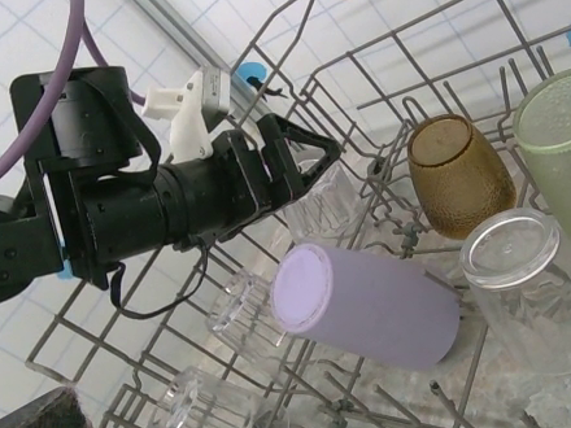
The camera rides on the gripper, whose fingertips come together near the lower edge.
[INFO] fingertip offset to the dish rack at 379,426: Right 45 millimetres, down 255 millimetres and forward 233 millimetres.
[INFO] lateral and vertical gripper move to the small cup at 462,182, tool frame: Right 98 millimetres and down 57 millimetres.
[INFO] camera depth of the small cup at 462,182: 366 millimetres.
